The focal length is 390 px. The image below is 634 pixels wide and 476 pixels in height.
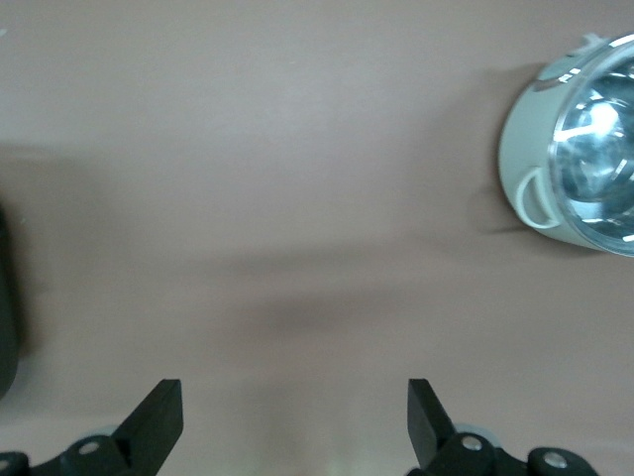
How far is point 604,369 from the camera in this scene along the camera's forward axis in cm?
61.3

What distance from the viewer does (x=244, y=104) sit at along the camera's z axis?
0.517 metres

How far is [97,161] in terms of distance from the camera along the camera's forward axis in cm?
52.7

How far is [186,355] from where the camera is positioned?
23.20 inches

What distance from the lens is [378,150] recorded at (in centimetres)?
53.4

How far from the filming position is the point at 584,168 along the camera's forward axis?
0.509 m

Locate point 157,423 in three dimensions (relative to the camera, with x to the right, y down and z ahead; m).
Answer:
(-0.054, 0.061, 0.127)

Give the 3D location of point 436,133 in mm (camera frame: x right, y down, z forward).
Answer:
(161, -151, 531)

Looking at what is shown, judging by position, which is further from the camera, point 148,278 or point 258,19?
point 148,278

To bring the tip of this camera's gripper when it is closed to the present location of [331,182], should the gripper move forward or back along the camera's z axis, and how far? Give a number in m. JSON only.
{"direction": "forward", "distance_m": 0.377}

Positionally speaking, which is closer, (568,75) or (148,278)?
(568,75)

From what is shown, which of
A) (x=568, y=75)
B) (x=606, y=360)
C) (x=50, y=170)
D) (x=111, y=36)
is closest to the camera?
(x=568, y=75)

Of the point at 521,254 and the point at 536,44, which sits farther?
the point at 521,254

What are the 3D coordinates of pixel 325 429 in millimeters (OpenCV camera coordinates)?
(9, 305, 622)

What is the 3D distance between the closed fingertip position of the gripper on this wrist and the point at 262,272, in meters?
0.408

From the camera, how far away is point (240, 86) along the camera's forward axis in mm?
512

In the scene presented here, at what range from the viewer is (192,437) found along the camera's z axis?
61.9 centimetres

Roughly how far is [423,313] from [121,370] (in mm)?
475

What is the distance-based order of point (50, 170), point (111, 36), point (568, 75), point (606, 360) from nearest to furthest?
point (568, 75)
point (111, 36)
point (50, 170)
point (606, 360)

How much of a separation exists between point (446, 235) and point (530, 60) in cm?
26.0

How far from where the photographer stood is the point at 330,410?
2.018 feet

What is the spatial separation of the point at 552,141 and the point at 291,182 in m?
0.318

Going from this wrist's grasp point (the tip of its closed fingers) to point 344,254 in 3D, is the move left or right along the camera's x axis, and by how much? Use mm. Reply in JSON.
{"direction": "right", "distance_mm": 46}

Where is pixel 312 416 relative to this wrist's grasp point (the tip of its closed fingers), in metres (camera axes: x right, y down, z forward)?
(-0.002, 0.217, 0.452)

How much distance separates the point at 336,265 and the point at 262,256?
0.109 meters

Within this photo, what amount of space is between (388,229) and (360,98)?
186mm

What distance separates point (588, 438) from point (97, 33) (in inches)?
37.93
